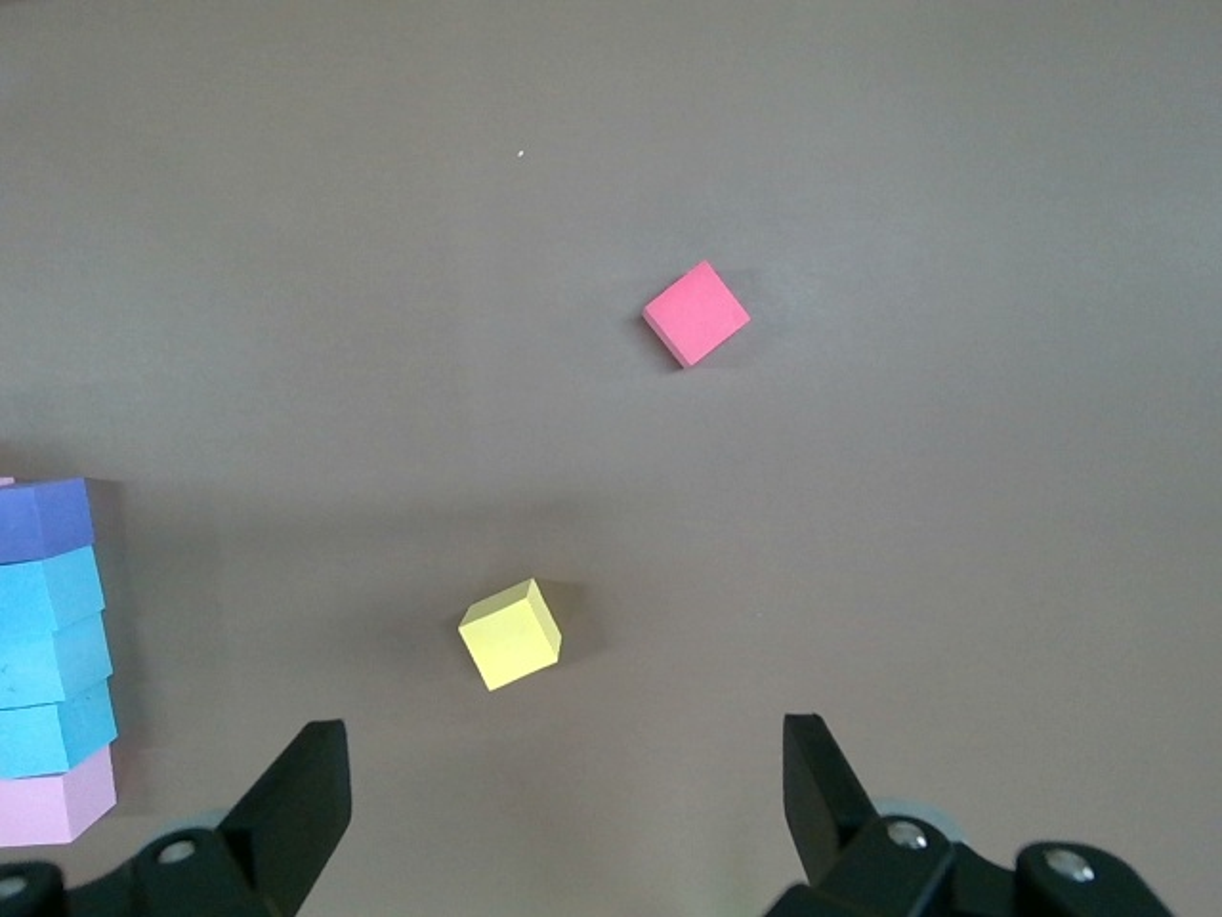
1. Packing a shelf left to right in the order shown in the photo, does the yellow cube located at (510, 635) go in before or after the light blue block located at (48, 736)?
After.
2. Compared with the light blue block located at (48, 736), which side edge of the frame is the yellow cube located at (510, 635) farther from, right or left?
Left.
